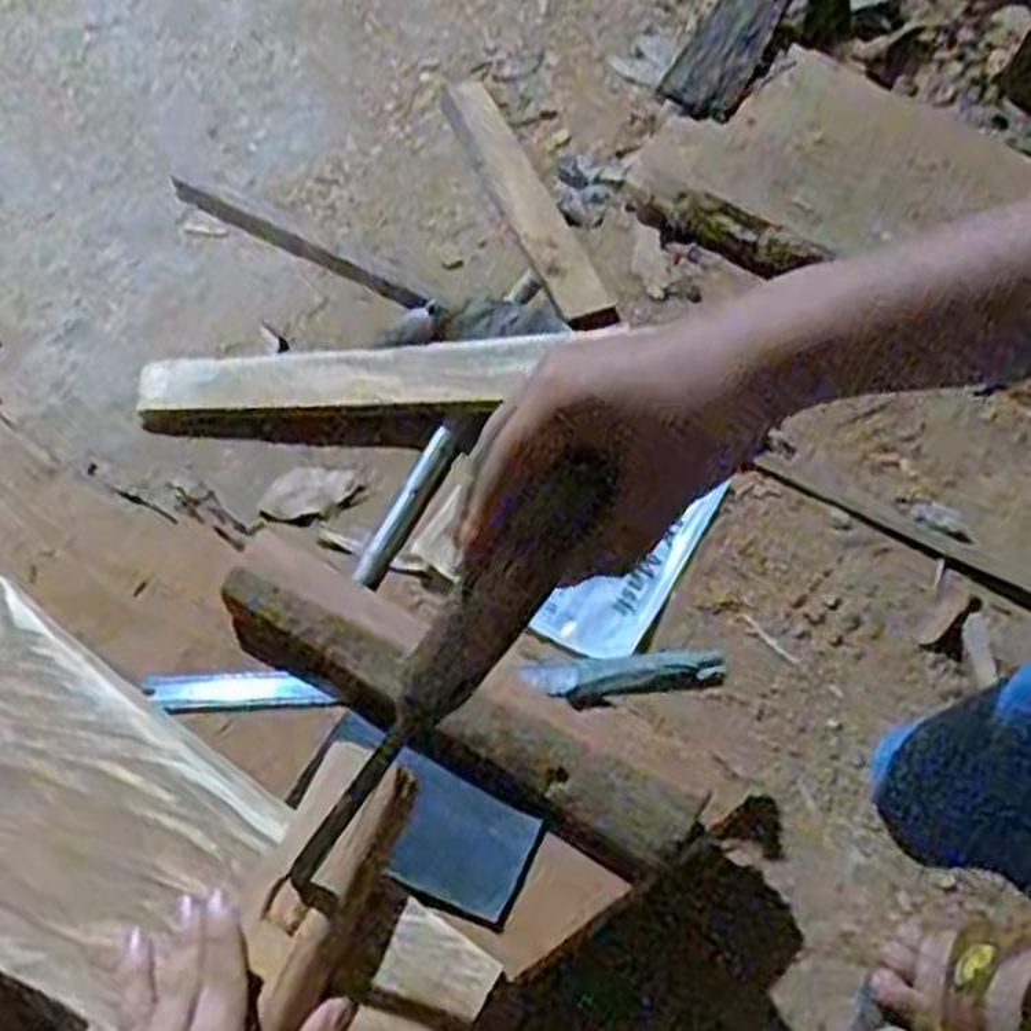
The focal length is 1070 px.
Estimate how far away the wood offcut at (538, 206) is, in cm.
89.5
